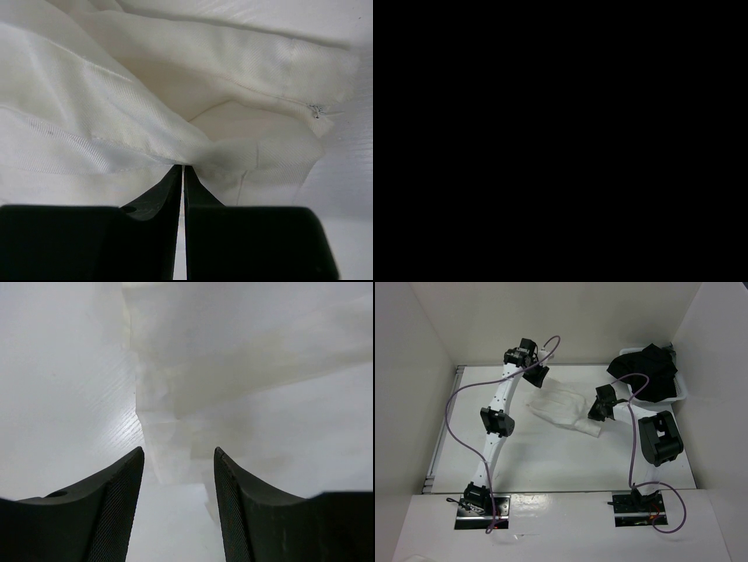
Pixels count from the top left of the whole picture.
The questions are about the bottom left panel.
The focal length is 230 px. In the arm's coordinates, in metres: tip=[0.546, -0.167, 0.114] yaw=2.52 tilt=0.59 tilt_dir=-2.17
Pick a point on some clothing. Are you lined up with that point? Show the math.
Clothing: pixel (233, 352)
Going straight down, the gripper lands at: (183, 413)
Error right in the image ≈ 0.048 m
Error up in the image ≈ 0.062 m
Image right, in the arm's axes = (cos(yaw), sin(yaw)) = (cos(2.52), sin(2.52)) = (-0.813, 0.582)
Image up, in the arm's axes = (-sin(yaw), cos(yaw)) = (-0.582, -0.813)
Move = error right * image right + error up * image up = 0.048 * (-0.813, 0.582) + 0.062 * (-0.582, -0.813) = (-0.075, -0.022) m
New position = tip + move = (0.546, -0.167) + (-0.075, -0.022) = (0.471, -0.189) m
Distance to move = sqrt((-0.075)^2 + (-0.022)^2) = 0.078 m
Lined up (within 0.02 m)? 0.078 >= 0.02, so no
